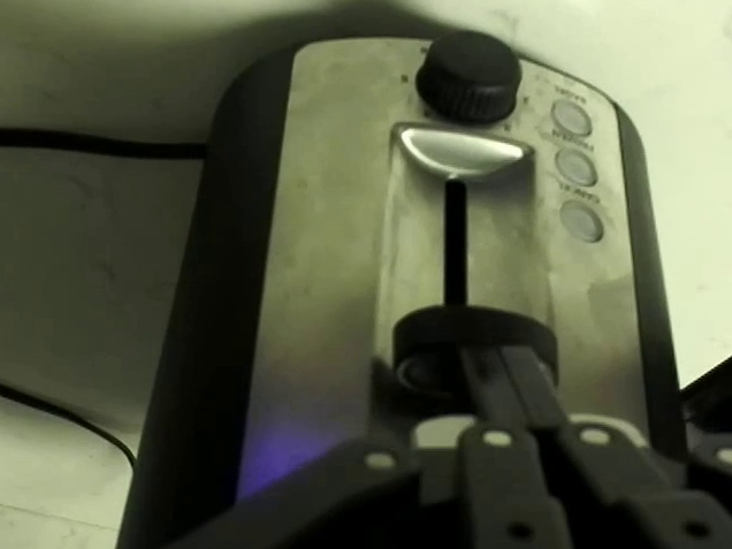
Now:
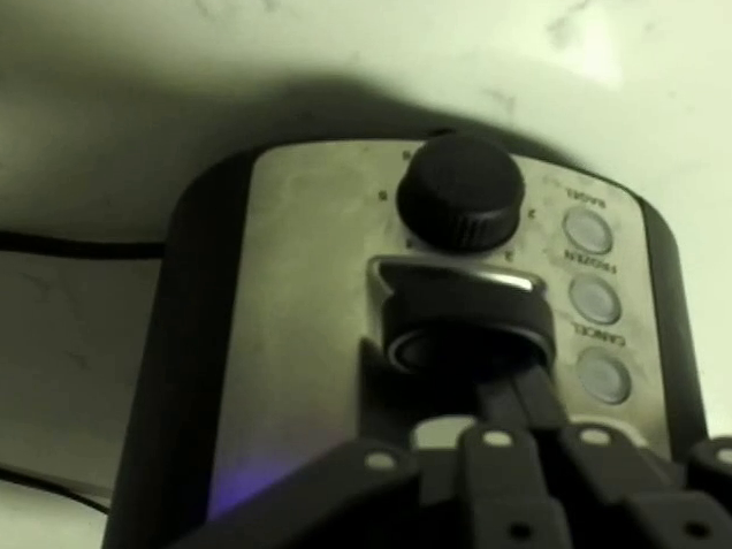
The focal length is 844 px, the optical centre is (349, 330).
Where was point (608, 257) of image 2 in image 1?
[587, 138]
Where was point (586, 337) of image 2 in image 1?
[568, 192]
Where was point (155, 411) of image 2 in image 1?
[214, 249]
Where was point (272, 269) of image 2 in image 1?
[315, 138]
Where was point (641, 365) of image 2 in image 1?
[612, 218]
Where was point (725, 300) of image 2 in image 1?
[685, 224]
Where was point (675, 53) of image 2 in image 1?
out of view
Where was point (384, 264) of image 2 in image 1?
[405, 128]
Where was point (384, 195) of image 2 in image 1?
[406, 78]
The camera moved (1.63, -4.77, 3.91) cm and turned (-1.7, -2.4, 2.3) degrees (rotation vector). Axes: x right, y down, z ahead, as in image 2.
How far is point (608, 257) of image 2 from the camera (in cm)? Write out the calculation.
Same point in image 1: (587, 138)
Lens distortion: small
Without the rotation = (587, 138) rotated by (1.7, 2.4, -2.3) degrees = (619, 99)
Disparity in y = 99 − 257 = -158 px
Pixels from centre = 99 − 330 = -231 px
Depth = (focal length × move down − pixels from centre × move ahead) / disparity = (844 × (-4.77) − (-231) × 3.91) / (-158) = (-4025.88 − (-903.21)) / (-158) = -3122.67 / (-158) = 19.8 cm
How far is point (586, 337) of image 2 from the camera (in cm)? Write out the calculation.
Same point in image 1: (568, 192)
Lens distortion: small
Without the rotation = (568, 192) rotated by (1.7, 2.4, -2.3) degrees = (601, 155)
Disparity in y = 155 − 337 = -182 px
Pixels from centre = 155 − 330 = -175 px
Depth = (focal length × move down − pixels from centre × move ahead) / disparity = (844 × (-4.77) − (-175) × 3.91) / (-182) = (-4025.88 − (-684.25)) / (-182) = -3341.63 / (-182) = 18.4 cm
